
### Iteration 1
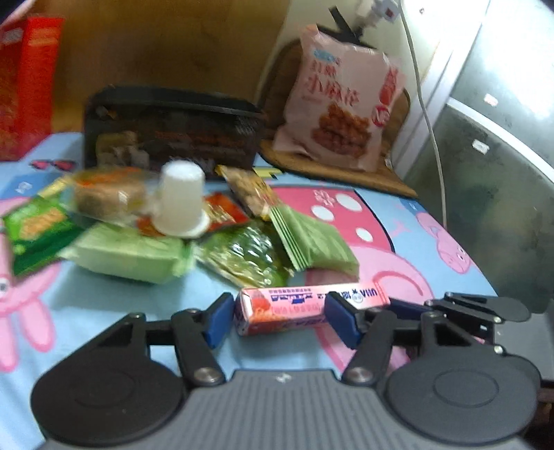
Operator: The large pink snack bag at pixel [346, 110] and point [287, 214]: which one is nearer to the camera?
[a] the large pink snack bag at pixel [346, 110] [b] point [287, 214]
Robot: b
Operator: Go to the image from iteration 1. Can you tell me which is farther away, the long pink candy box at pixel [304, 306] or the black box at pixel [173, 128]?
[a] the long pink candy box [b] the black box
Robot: b
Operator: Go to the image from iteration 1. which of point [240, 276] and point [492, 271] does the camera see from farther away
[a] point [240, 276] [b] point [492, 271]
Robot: b

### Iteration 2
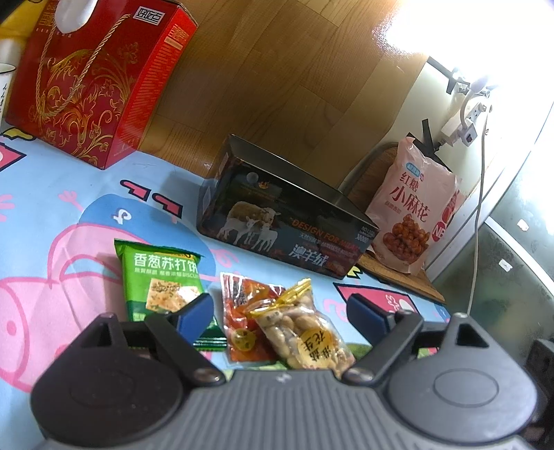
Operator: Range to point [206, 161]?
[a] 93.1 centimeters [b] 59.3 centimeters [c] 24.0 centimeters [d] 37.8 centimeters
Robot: d
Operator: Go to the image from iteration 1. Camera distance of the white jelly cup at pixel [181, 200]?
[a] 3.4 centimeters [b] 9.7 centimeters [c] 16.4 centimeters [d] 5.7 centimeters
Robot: c
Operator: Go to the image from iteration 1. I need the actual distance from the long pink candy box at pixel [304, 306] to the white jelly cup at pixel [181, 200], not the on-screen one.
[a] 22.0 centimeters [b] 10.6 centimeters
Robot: b
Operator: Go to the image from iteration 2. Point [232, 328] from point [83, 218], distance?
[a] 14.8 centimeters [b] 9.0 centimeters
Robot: a
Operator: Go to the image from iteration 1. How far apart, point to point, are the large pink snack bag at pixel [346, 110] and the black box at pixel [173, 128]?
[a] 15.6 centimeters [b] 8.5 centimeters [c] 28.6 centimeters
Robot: c
